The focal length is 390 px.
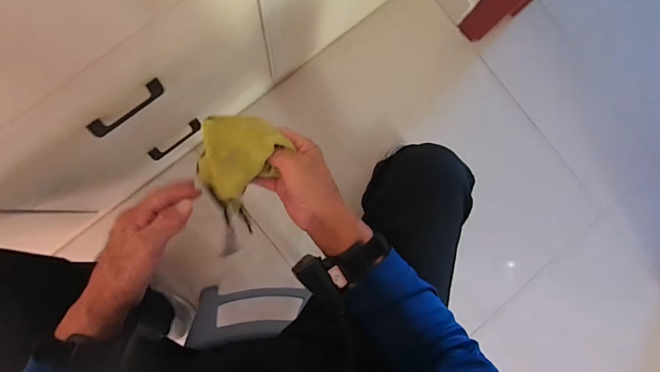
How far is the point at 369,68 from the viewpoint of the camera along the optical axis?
3.487ft

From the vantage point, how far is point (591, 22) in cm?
136.8

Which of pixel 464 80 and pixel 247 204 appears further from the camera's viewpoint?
pixel 464 80

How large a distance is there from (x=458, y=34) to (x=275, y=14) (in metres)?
0.59

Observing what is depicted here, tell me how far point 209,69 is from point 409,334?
49.0 cm

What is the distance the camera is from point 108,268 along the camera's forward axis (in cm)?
37.9

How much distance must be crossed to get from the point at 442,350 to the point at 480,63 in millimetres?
865

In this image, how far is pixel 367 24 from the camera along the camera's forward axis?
102.3cm

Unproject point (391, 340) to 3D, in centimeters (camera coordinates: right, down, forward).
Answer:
(6.6, 16.6, 41.6)

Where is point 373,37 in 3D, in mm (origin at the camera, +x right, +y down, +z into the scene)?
(116, -392, 1029)

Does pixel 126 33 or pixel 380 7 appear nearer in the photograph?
pixel 126 33

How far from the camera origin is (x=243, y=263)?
0.96 metres

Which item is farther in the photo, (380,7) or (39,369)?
(380,7)

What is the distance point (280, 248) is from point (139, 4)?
666 millimetres

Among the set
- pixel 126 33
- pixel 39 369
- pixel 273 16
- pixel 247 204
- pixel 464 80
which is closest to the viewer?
pixel 39 369

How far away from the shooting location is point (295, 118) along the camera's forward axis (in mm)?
998

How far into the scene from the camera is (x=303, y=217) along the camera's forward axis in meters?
0.43

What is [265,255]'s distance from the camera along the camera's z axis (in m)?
0.96

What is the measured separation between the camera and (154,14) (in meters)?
0.41

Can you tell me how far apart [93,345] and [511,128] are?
1101mm

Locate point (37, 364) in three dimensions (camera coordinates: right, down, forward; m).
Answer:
(-0.263, 0.160, 0.349)

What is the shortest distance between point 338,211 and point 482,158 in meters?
0.92

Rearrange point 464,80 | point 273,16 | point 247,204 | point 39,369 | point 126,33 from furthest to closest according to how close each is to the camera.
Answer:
point 464,80 → point 247,204 → point 273,16 → point 126,33 → point 39,369
